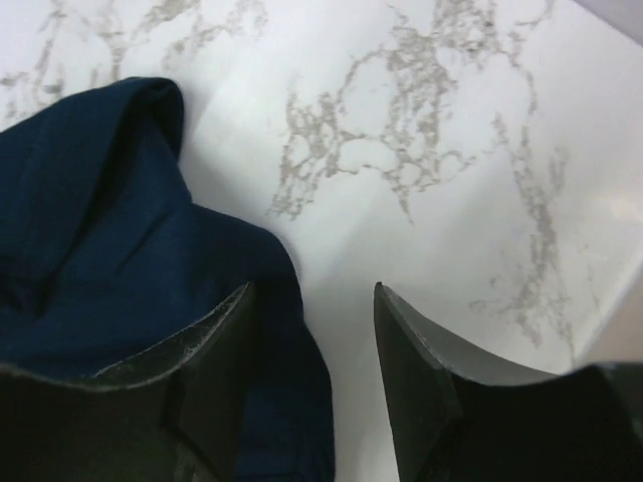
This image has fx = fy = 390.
* **TCP lateral offset to the navy cloth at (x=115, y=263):** 7 cm left
* **the navy cloth z distance from camera:** 15 cm
